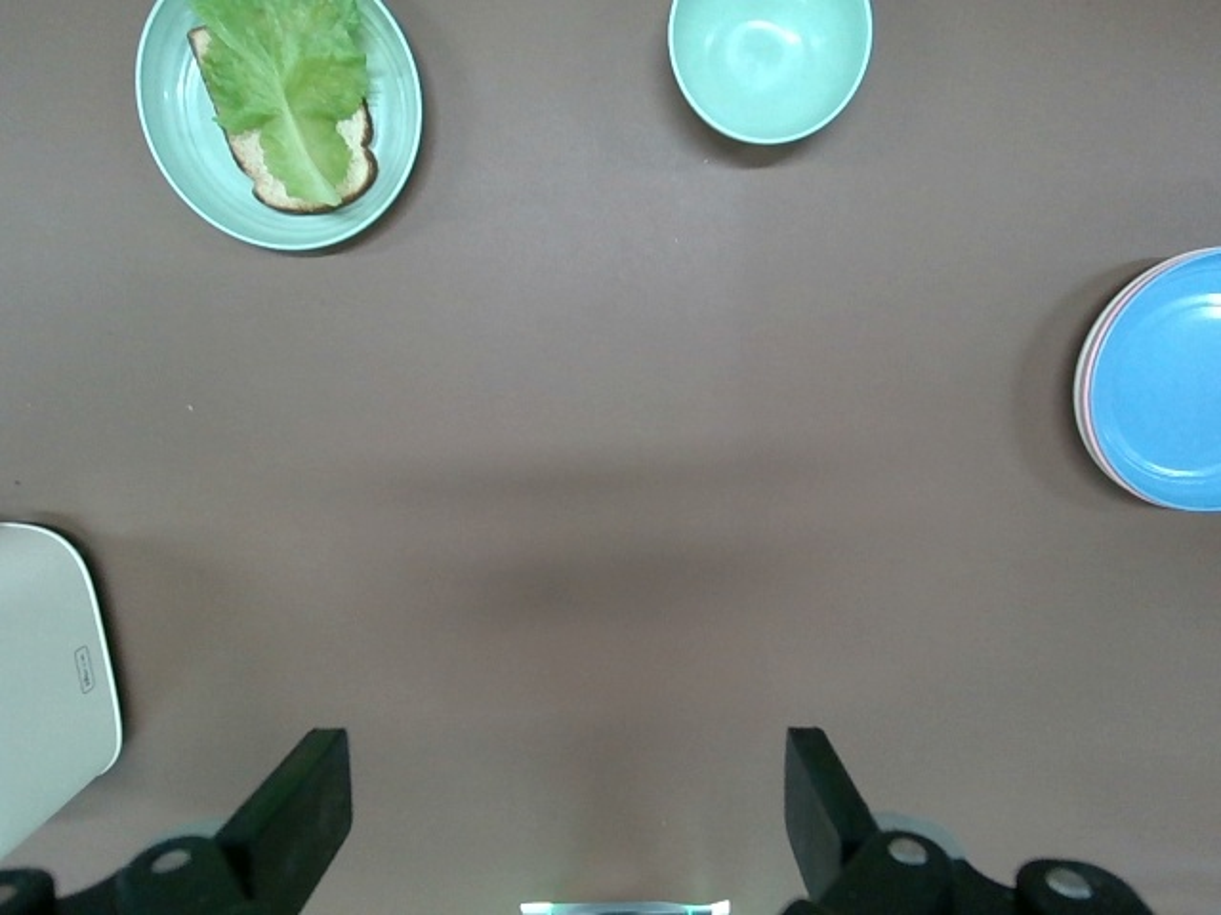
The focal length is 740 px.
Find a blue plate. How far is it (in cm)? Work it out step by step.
Position in the image: (1162, 372)
Opposite edges: (1146, 271), (1146, 502)
Span in pixels = 502 - 271 = 231 px
True span: about 17.8 cm
Depth = focal length * true span / span in pixels = 740 * 17.8 / 231 = 57.0 cm
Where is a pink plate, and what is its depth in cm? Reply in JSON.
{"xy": [1082, 393], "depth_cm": 56.6}
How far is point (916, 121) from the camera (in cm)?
54.2
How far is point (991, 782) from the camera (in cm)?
65.9
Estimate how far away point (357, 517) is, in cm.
60.6
